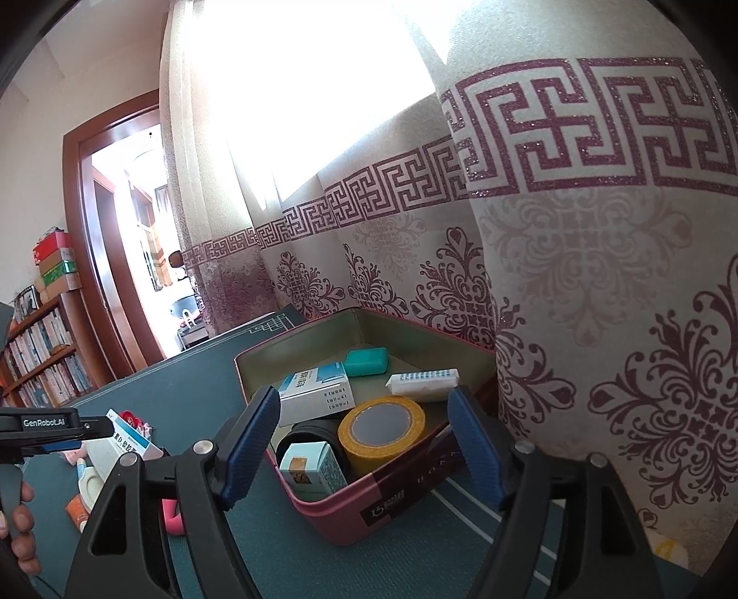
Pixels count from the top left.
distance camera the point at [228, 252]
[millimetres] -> 626 millimetres
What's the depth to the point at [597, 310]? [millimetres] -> 84 millimetres
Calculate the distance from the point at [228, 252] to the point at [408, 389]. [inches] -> 23.6 inches
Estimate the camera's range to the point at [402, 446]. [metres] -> 0.158 metres
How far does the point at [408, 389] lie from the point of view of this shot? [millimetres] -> 197 millimetres
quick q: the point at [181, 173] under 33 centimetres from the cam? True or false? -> false
